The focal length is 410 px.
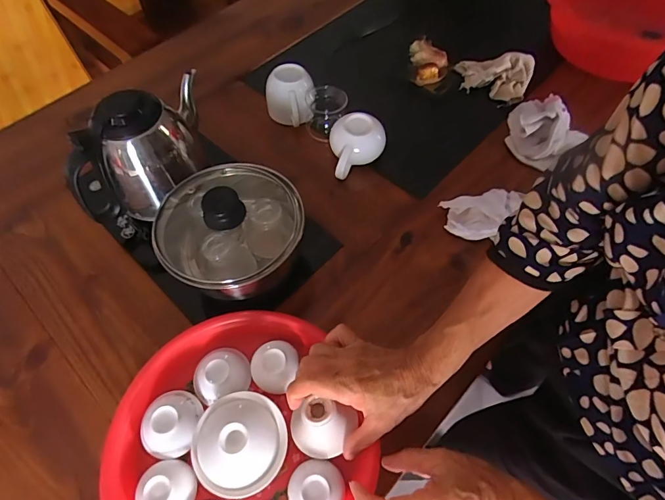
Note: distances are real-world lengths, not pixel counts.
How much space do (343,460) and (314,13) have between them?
81.3 cm

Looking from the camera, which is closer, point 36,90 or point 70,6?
point 70,6

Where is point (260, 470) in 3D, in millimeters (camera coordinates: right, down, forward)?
(-64, 196, 361)

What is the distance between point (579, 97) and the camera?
66.6cm

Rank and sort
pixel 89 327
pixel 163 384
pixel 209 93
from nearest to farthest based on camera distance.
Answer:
pixel 163 384 → pixel 89 327 → pixel 209 93

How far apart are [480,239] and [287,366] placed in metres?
0.288

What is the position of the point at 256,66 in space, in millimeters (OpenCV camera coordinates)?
(-140, -338, 748)

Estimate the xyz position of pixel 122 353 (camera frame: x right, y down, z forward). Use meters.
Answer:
(-0.240, 0.118, 0.465)

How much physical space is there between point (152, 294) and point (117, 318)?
46mm

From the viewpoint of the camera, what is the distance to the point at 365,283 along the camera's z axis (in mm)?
498

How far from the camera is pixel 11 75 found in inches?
50.02

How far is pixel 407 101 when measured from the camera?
0.678m

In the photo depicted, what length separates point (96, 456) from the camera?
41.1 centimetres

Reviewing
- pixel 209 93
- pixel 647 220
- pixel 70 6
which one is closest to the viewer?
pixel 647 220

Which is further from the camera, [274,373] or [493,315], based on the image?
[274,373]

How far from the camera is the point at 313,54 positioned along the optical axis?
0.774 metres

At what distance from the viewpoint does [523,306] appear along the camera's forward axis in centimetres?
36.6

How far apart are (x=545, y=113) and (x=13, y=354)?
733 mm

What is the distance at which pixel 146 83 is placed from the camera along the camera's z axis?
697 millimetres

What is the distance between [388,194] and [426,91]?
23.2cm

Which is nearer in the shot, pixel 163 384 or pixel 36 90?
pixel 163 384

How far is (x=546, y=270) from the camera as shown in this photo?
349 mm

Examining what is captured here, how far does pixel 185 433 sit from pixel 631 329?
1.296ft
